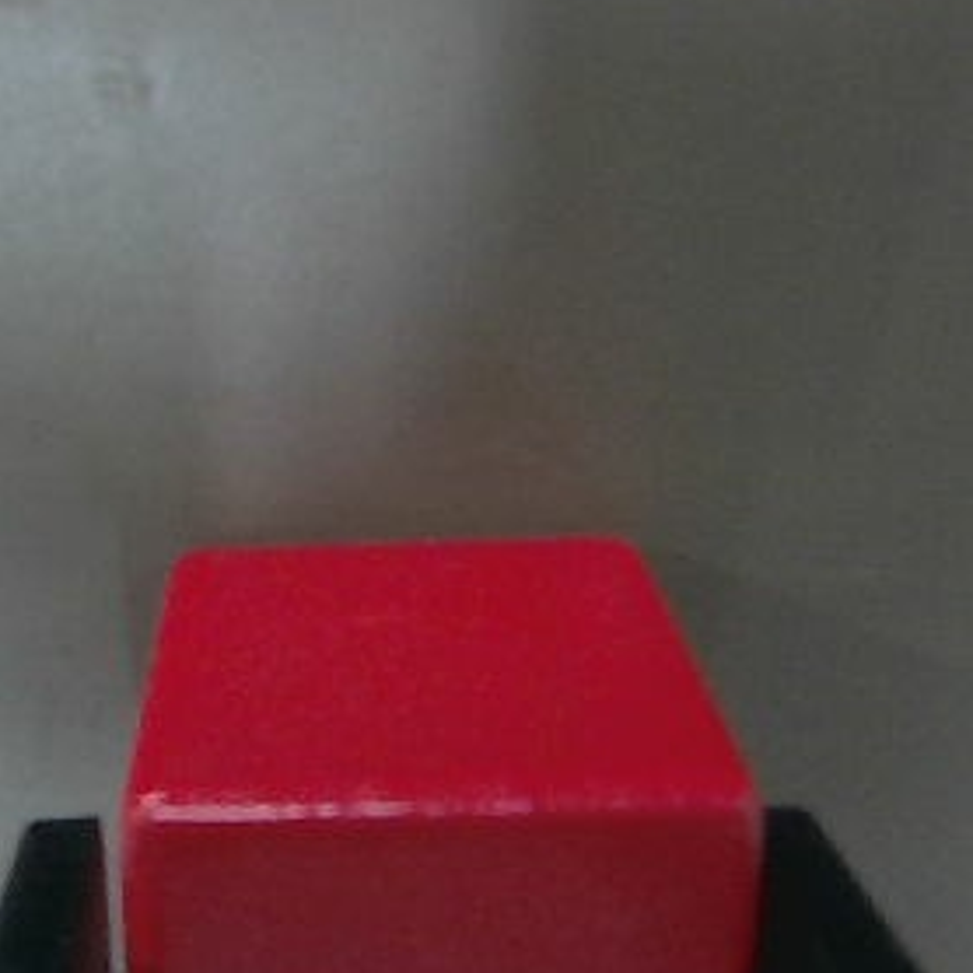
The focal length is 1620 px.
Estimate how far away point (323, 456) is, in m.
0.168
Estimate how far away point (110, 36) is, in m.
0.157
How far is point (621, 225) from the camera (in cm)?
16.1
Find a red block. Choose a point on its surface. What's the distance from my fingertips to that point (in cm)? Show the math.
Where the fingertips would meet: pixel (411, 896), depth ≈ 16.0 cm
Red block: pixel (442, 848), depth ≈ 12.2 cm
Ahead = object depth − fingertip depth = 12.2 − 16.0 = -3.8 cm
Right of the fingertips ≈ -0.1 cm
Down from the fingertips ≈ -1.7 cm
Distance = √(ahead² + right² + down²) = √((-3.8)² + (-0.1)² + (-1.7)²) = 4.2 cm
